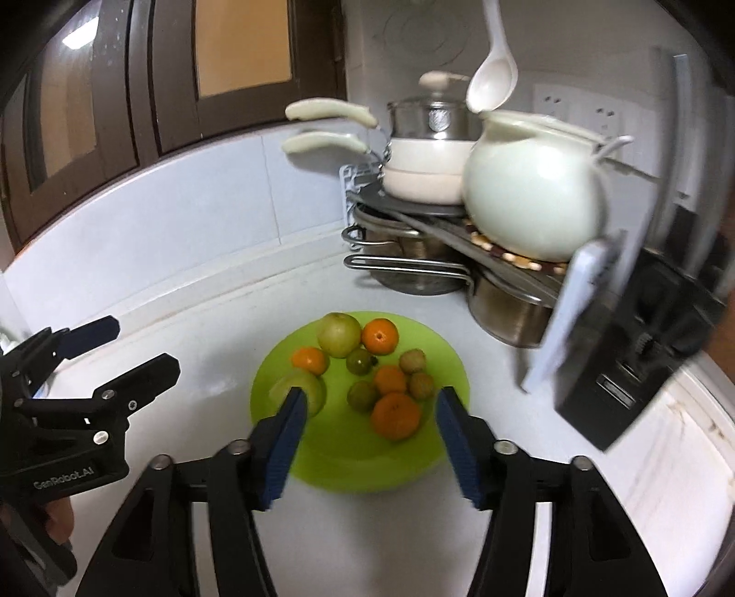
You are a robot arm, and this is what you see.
What distance separates the point at x=575, y=422 from the camera (centimeters)?
22 centimetres
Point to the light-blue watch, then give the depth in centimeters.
I can't see the light-blue watch here.
Is the point at x=329, y=160 less than 100 centimetres away from where the picture was taken? (yes/no)
yes
At which pixel can you see the largest mandarin, and how far away, in centimeters?
x=396, y=415, 23 centimetres
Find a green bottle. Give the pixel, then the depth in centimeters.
I can't find the green bottle in this picture.
